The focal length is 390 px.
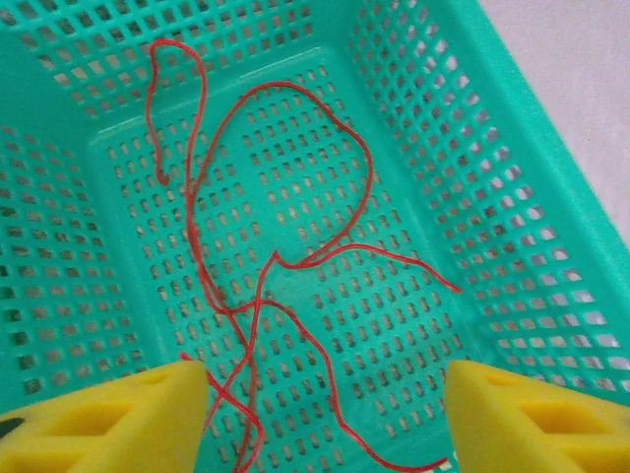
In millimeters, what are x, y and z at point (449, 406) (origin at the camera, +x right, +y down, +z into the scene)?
(31, 40, 90)

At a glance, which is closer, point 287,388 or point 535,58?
point 287,388

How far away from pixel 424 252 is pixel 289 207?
0.312 feet

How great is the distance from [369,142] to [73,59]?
7.44 inches

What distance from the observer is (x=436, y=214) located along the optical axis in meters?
0.25

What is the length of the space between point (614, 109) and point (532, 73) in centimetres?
6.6

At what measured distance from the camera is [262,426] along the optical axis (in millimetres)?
234

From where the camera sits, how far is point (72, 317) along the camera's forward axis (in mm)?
195

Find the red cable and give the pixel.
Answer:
[279,258]

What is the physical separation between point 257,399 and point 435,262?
0.14 metres

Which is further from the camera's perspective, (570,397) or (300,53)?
(300,53)

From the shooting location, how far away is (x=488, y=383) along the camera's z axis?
0.08 metres

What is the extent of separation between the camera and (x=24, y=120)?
21.5 centimetres

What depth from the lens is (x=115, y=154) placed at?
10.53 inches

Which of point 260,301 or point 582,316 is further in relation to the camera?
point 260,301

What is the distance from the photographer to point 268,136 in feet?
0.89

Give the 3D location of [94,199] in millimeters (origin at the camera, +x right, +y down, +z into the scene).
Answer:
(-147, -24, 249)

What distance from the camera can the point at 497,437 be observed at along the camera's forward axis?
0.07 metres
